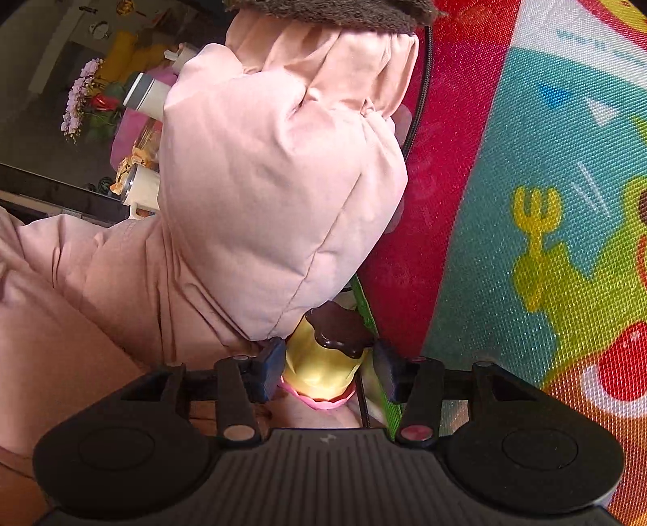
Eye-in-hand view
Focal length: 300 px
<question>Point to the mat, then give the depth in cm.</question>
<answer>525,202, 10.5cm</answer>
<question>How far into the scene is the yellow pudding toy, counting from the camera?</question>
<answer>13.9cm</answer>
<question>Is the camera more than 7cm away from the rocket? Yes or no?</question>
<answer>not found</answer>
